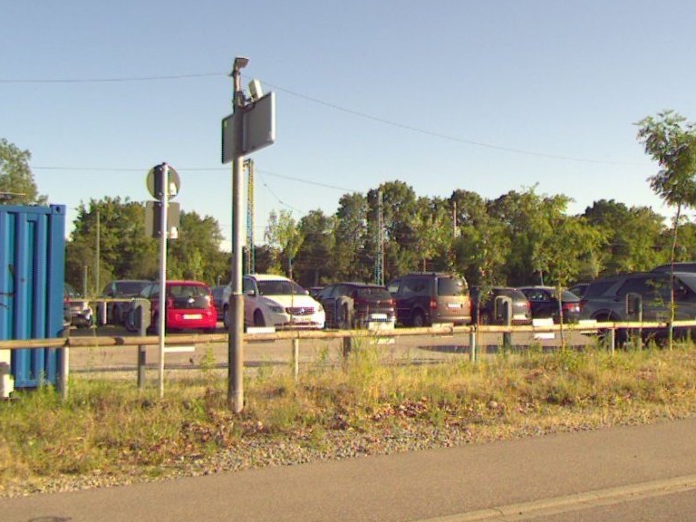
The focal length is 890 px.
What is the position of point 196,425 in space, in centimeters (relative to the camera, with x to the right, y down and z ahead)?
(-153, 159, 892)

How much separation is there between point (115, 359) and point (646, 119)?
1045 centimetres

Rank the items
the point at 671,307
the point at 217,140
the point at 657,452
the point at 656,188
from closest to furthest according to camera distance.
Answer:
the point at 657,452, the point at 217,140, the point at 656,188, the point at 671,307

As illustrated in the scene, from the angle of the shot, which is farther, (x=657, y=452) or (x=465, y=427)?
(x=465, y=427)

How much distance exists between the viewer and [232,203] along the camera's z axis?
31.4 feet

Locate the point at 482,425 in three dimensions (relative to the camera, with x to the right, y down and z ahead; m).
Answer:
(1.42, 1.67, 9.43)

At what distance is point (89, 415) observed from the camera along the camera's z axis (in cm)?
909

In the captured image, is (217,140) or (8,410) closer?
(8,410)

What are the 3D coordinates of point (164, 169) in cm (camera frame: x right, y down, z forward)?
(-218, -104, 1061)

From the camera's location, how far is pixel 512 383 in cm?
1125

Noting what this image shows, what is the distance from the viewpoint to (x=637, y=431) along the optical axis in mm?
9508

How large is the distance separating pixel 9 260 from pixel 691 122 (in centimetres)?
1179

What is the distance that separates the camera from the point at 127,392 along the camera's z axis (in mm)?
10007

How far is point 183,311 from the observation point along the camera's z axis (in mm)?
24256

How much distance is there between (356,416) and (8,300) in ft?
15.1

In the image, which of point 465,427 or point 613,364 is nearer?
point 465,427

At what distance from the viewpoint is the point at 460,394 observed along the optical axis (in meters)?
10.7

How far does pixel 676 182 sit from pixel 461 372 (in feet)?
20.7

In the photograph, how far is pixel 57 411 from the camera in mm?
8585

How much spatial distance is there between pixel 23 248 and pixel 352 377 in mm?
4361

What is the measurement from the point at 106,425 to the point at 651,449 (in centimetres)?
531

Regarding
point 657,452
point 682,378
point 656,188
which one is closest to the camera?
point 657,452

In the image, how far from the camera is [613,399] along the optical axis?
1126cm
